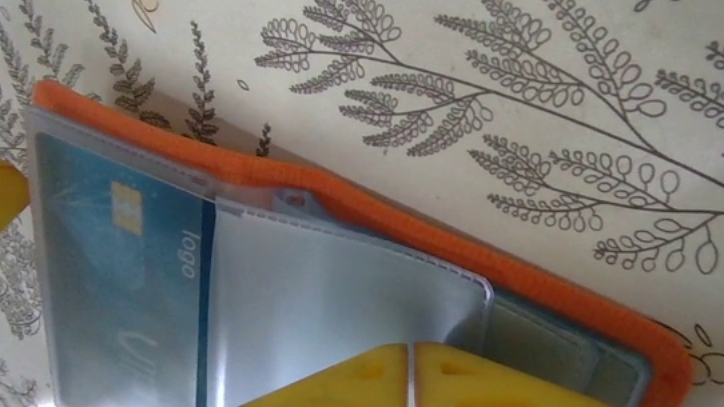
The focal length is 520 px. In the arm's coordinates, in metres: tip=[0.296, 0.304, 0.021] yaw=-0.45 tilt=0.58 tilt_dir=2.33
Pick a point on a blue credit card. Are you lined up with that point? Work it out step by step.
Blue credit card: pixel (128, 236)
Going straight down, the gripper lands at: (433, 344)
Offset right in the picture ≈ -0.067 m
Offset up in the picture ≈ 0.015 m
Picture right, in the arm's axes = (cos(yaw), sin(yaw)) = (cos(-0.45), sin(-0.45)) = (0.900, -0.435)
Picture up, in the arm's axes = (-sin(yaw), cos(yaw)) = (0.435, 0.900)
Move = offset right * picture right + offset up * picture up = -0.067 * (0.900, -0.435) + 0.015 * (0.435, 0.900) = (-0.054, 0.043) m
Target = tip + move = (0.296, 0.304) + (-0.054, 0.043) = (0.242, 0.347) m
Distance to move = sqrt((-0.054)^2 + 0.043^2) = 0.069 m
Lined up (within 0.02 m)? 0.069 >= 0.02, so no
